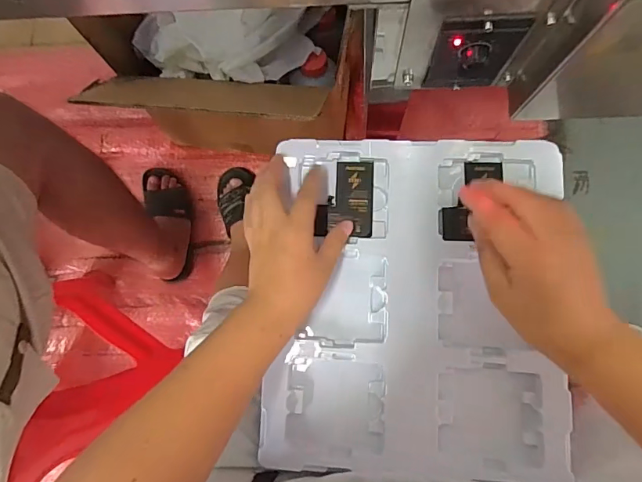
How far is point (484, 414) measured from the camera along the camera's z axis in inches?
16.33

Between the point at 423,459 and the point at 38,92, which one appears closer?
the point at 423,459

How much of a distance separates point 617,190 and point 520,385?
737 mm

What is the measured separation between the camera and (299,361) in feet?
1.405

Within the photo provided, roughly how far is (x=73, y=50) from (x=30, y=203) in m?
0.842

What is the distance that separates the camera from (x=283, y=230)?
379mm

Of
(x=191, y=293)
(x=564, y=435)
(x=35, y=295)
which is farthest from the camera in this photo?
(x=191, y=293)

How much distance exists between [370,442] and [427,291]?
0.150 meters

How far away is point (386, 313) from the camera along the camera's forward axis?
427 millimetres

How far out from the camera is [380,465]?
0.409 meters

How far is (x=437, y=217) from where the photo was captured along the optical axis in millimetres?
426

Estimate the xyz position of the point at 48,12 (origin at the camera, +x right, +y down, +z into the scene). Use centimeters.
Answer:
(-37.2, -31.1, 57.5)

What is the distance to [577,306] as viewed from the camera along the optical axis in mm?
279

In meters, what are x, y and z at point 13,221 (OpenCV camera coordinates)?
(-0.347, -0.023, 0.487)

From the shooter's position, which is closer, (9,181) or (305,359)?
(305,359)

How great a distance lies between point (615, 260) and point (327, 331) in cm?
78.6

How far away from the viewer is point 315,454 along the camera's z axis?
41.9cm

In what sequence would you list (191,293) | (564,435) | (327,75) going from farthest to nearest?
(191,293) → (327,75) → (564,435)

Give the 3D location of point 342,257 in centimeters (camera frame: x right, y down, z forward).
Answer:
(2.2, 1.6, 44.2)

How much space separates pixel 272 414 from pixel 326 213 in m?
0.200

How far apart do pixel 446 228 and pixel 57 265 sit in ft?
3.020

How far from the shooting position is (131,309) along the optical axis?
975 millimetres
